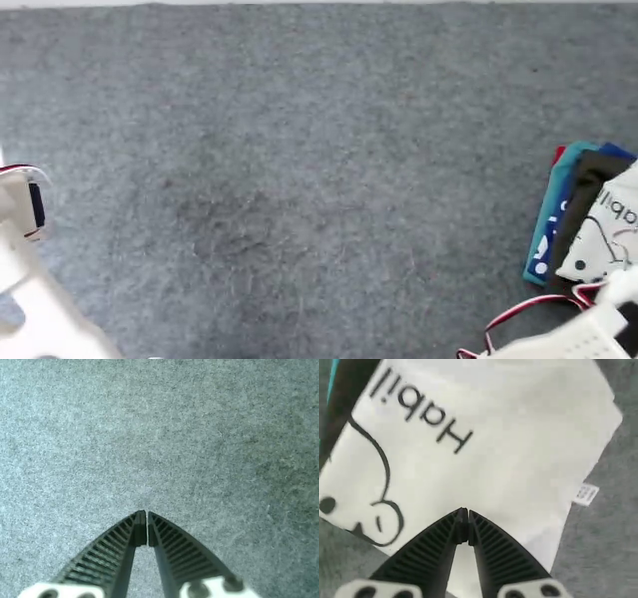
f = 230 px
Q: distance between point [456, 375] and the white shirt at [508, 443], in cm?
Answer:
6.9 cm
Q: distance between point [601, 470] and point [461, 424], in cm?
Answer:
15.4 cm
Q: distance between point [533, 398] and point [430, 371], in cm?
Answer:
8.6 cm
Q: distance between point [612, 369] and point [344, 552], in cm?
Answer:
29.4 cm
